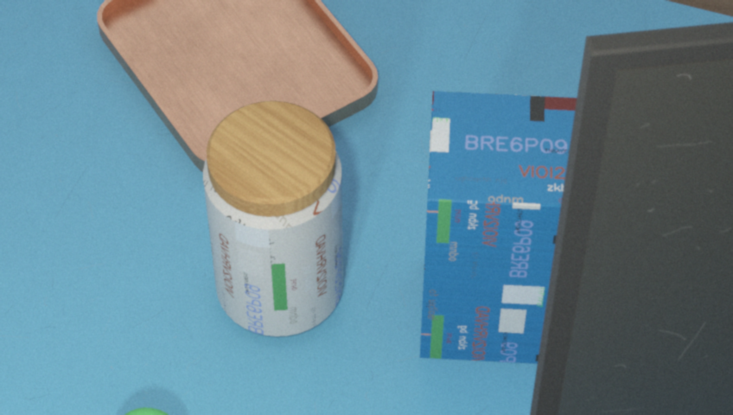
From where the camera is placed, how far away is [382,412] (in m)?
1.015

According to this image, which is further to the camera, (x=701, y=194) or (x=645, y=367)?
(x=645, y=367)

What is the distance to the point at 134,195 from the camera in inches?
43.23

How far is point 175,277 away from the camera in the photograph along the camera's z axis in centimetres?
106.5

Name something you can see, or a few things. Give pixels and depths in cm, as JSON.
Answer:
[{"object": "box", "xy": [492, 222], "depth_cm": 92.5}, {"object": "tray", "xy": [235, 60], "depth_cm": 115.3}]

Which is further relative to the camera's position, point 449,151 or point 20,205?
point 20,205

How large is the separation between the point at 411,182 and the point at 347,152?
43 mm

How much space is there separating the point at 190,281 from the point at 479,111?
216 millimetres

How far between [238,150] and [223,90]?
19.0 cm

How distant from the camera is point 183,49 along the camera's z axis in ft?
3.799

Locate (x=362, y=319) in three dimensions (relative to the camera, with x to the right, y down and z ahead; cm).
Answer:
(-0.2, 6.2, 104.9)

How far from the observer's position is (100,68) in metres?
1.153

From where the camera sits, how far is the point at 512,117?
0.942 metres

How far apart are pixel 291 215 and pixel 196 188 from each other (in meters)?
0.162

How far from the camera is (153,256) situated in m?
1.074

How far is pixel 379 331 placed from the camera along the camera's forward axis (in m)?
1.045

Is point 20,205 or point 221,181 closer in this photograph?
point 221,181

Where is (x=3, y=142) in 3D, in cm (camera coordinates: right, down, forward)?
(-21.6, -3.9, 112.0)
